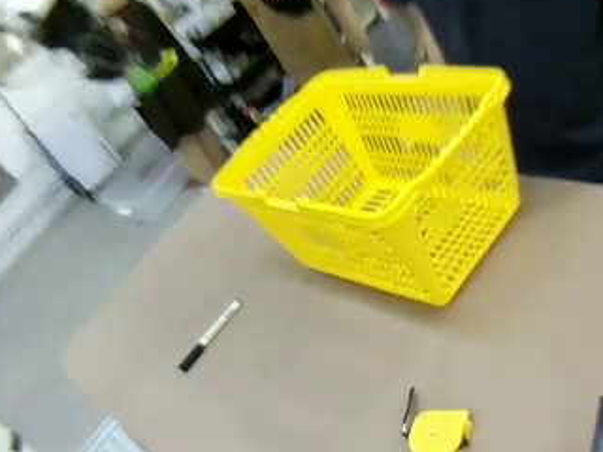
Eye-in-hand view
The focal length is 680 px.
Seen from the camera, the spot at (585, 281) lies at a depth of 71 centimetres.
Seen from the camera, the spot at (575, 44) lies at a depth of 91 centimetres.
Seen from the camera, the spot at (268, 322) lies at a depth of 96 centimetres.
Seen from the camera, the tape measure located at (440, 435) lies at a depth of 64 centimetres.
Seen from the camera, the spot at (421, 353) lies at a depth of 77 centimetres.
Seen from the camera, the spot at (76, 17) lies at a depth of 74 centimetres.
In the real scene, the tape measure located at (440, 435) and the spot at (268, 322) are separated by 37 centimetres, point to point.
